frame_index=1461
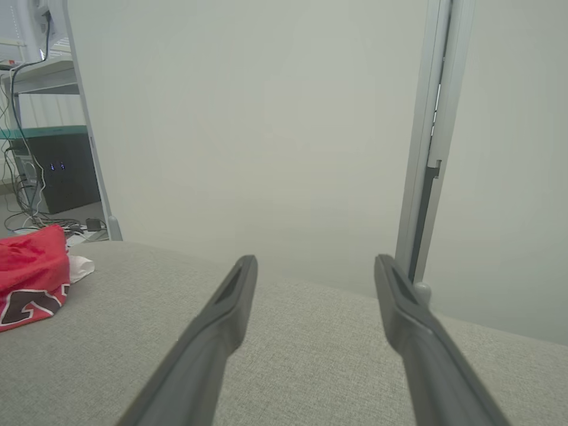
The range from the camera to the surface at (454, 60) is 479 millimetres.
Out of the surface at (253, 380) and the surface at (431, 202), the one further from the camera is the surface at (431, 202).
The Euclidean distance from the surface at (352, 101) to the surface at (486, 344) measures 474 millimetres.
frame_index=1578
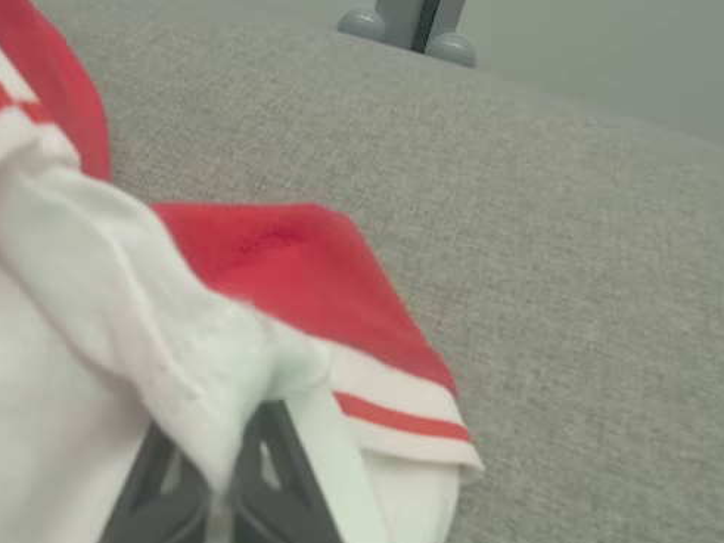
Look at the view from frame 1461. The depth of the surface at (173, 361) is 64 millimetres.
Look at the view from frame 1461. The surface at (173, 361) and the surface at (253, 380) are 182 millimetres apart.
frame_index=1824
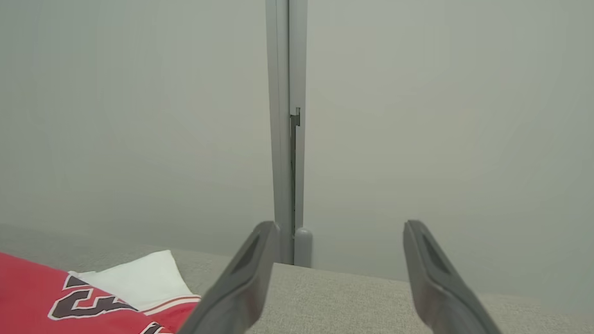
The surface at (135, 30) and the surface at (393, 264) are 686 millimetres apart.
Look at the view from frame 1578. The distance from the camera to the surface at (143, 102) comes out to 211 millimetres.
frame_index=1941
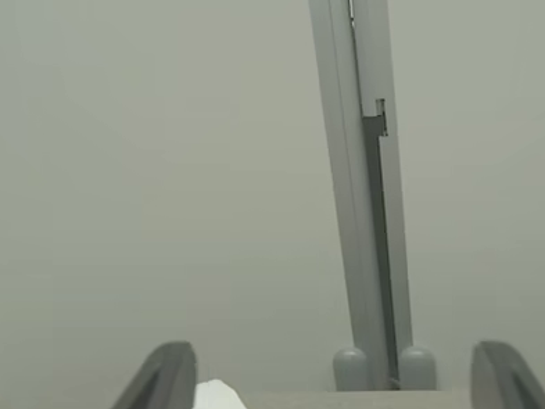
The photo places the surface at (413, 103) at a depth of 647 millimetres.
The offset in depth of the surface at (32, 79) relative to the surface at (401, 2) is 110 millimetres.
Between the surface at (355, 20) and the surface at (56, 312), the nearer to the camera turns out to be the surface at (355, 20).
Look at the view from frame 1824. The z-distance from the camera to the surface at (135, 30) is 640 millimetres.
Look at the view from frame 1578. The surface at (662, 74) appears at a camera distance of 581 millimetres.
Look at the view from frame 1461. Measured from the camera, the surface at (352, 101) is 579 millimetres away.
